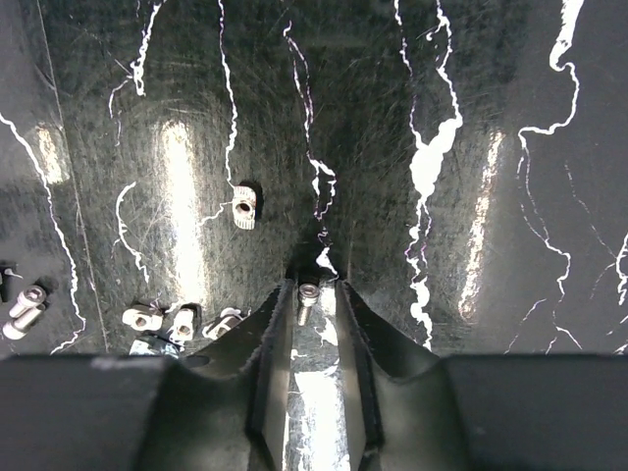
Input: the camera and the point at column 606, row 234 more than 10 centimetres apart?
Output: yes
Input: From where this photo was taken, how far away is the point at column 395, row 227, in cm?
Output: 14.2 centimetres
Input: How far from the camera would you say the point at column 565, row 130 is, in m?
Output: 0.128 metres
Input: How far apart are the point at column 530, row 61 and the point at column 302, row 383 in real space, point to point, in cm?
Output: 15.0 centimetres
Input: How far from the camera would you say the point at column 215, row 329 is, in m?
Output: 0.154 metres
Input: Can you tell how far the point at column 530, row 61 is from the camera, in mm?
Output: 120 millimetres
